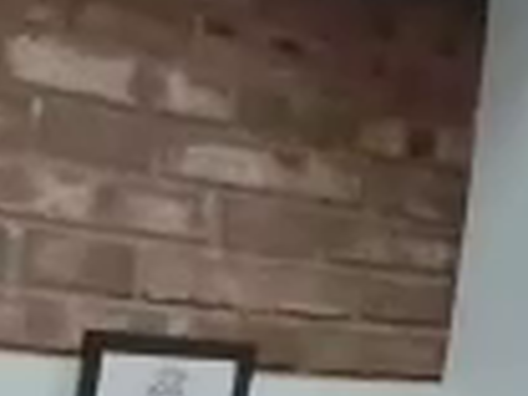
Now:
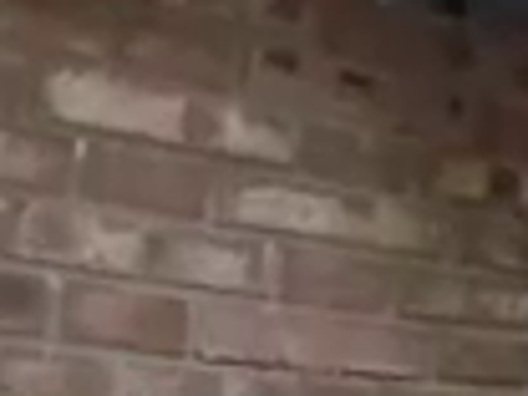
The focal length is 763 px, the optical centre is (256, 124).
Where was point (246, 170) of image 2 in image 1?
[188, 127]
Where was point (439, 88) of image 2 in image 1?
[363, 55]
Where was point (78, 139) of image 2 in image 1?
[35, 99]
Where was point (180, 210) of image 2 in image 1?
[128, 164]
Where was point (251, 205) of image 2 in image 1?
[192, 159]
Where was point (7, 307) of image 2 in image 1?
out of view
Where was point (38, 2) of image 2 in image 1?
out of view
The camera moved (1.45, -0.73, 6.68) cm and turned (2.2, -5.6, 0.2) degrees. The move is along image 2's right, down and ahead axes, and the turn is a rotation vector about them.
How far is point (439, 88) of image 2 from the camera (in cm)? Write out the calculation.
Same point in image 1: (363, 55)
Lens distortion: small
Without the rotation = (363, 55) rotated by (-2.2, 5.6, -0.2) degrees = (440, 83)
Shift in y = 83 - 88 = -5 px, too small to triangulate
Estimated depth ≈ 74.8 cm
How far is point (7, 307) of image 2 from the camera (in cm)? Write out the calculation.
Same point in image 1: out of view, so can't triangulate
Estimated depth ≈ 59.8 cm
